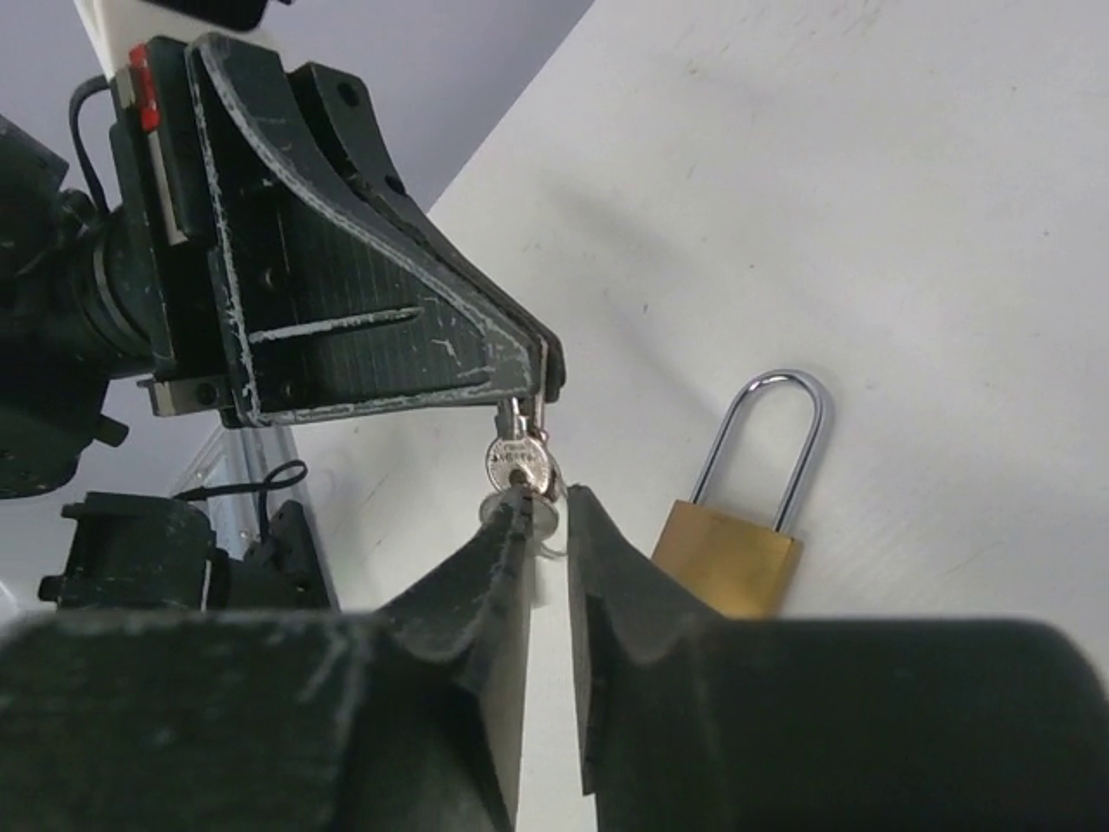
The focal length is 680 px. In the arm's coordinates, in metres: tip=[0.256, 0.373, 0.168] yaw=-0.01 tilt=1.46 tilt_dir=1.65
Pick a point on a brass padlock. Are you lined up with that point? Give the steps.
Brass padlock: pixel (737, 564)
Spot straight below the gripper: (809, 633)
Gap right in the picture: about -0.017 m
Gap up in the picture: about 0.027 m
Picture right, in the arm's axes = (cos(yaw), sin(yaw)) = (cos(-0.01), sin(-0.01)) = (1.000, -0.010)
Picture up, in the arm's axes = (-sin(yaw), cos(yaw)) = (0.010, 1.000)
Move = gap right * picture right + gap up * picture up = -0.017 * (1.000, -0.010) + 0.027 * (0.010, 1.000) = (-0.017, 0.027) m
Goal = tip + move = (0.256, 0.373) + (-0.017, 0.027) = (0.239, 0.400) m
Length of the move = sqrt((-0.017)^2 + 0.027^2) = 0.032 m
Lined up (within 0.02 m)? 0.032 >= 0.02, so no
